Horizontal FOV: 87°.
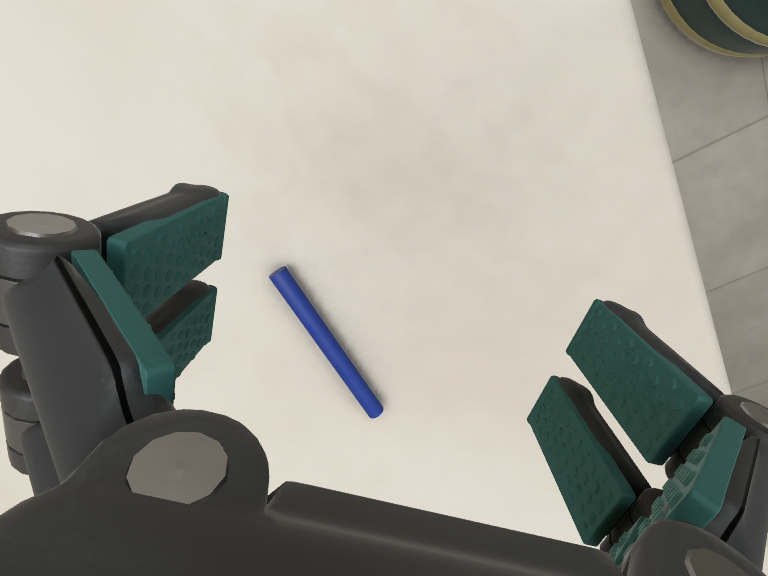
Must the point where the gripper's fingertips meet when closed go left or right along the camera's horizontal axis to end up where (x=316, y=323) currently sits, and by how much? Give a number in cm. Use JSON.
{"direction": "left", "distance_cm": 5.9}

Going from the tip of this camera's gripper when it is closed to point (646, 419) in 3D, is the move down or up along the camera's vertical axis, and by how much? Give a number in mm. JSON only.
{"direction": "down", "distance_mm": 21}

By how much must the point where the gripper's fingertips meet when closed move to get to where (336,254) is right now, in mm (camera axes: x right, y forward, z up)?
(-42, 192, 37)

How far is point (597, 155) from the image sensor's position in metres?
0.29

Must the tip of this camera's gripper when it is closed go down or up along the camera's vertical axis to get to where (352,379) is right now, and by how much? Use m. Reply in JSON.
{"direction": "down", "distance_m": 0.070}

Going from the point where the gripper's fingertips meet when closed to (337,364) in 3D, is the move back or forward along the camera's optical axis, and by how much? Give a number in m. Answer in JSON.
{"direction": "forward", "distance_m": 0.216}

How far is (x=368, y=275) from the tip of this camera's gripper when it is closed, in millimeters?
200

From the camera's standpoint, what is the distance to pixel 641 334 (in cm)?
10.5

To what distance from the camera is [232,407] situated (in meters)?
0.39

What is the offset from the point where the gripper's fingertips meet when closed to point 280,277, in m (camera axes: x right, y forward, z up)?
(-0.084, 0.184, 0.018)

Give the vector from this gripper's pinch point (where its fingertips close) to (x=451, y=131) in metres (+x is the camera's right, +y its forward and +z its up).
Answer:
(0.044, 0.153, 0.119)

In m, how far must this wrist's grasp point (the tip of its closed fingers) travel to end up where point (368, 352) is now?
0.23

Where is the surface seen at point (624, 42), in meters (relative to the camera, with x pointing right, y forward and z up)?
(0.154, 0.257, 0.157)

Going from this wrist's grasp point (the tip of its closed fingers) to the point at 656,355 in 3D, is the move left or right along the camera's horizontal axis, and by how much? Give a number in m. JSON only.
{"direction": "right", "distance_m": 0.061}

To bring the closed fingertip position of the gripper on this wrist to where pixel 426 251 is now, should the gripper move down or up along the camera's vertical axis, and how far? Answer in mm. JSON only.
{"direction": "up", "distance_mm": 39}

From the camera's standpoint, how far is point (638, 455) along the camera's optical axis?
1.313ft

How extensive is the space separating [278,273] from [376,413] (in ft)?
0.51

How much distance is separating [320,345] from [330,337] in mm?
11

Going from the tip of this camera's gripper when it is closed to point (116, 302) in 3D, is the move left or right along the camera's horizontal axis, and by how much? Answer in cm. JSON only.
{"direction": "left", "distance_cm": 4.1}
